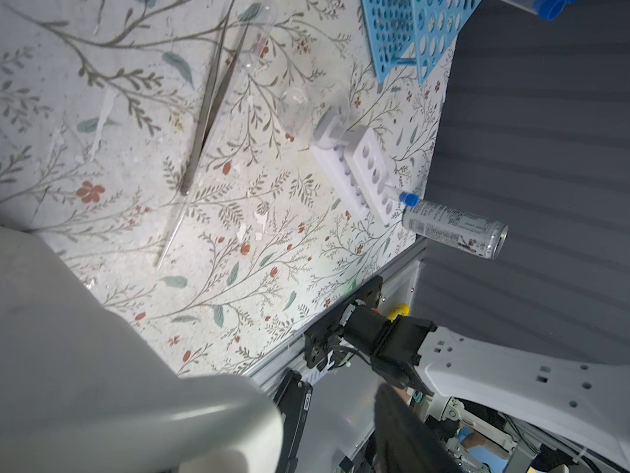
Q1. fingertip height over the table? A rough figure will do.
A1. About 17 cm

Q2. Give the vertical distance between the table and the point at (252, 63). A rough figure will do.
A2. About 0 cm

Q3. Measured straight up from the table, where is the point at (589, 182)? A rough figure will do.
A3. About 21 cm

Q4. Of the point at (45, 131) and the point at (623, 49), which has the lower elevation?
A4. The point at (45, 131)

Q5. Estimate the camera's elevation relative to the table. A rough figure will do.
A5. About 21 cm

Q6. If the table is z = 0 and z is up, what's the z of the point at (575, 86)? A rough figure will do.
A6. About 16 cm

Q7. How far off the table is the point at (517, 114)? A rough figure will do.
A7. About 10 cm

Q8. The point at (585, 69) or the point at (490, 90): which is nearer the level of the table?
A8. The point at (490, 90)

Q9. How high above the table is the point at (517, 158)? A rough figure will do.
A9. About 12 cm

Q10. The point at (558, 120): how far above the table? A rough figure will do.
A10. About 15 cm

